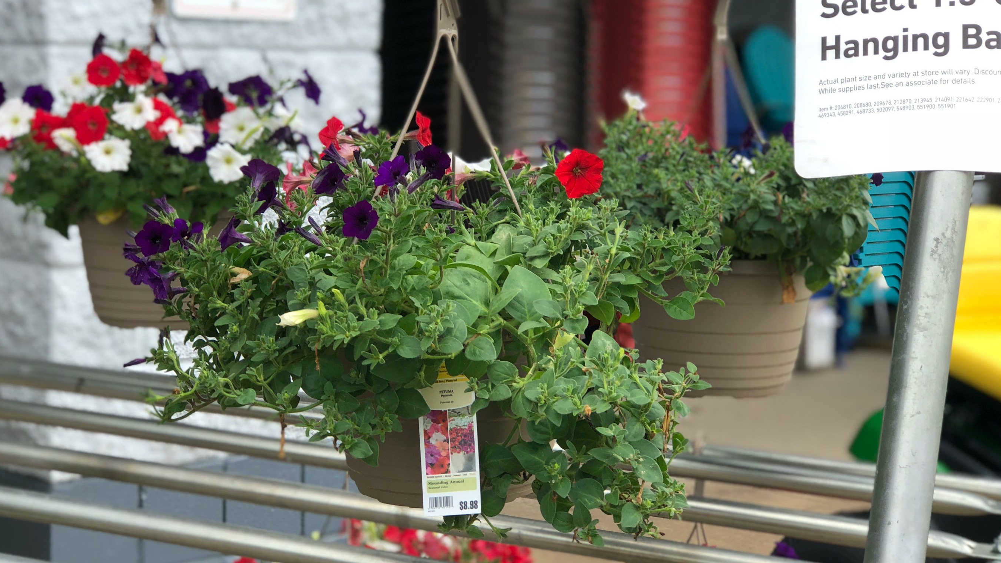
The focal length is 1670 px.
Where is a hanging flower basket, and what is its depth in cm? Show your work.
Location: (132, 158)
Opposite edges: (6, 182), (317, 98)
Size in the image = √((317 - 6)² + (182 - 98)²) = 322 px
Actual size ≈ 47.3 cm
Depth = focal length × actual size / size in the image = 1670 × 47.3 / 322 = 245.3 cm
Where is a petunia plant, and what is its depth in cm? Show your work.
Location: (431, 303)
Opposite edges: (143, 243), (701, 383)
Size in the image = √((701 - 143)² + (383 - 243)²) = 575 px
Actual size ≈ 59.9 cm
Depth = focal length × actual size / size in the image = 1670 × 59.9 / 575 = 174.0 cm
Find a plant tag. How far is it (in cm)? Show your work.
Location: (449, 449)
Opposite edges: (444, 364), (451, 514)
Size in the image = √((451 - 444)² + (514 - 364)²) = 150 px
Actual size ≈ 15.7 cm
Depth = focal length × actual size / size in the image = 1670 × 15.7 / 150 = 174.8 cm
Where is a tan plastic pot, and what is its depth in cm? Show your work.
Location: (408, 461)
Opposite edges: (356, 484), (512, 423)
Size in the image = √((512 - 356)² + (484 - 423)²) = 168 px
Actual size ≈ 18.1 cm
Depth = focal length × actual size / size in the image = 1670 × 18.1 / 168 = 179.9 cm
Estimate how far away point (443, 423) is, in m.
1.757
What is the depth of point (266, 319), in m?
1.768
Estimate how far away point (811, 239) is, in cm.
206.4
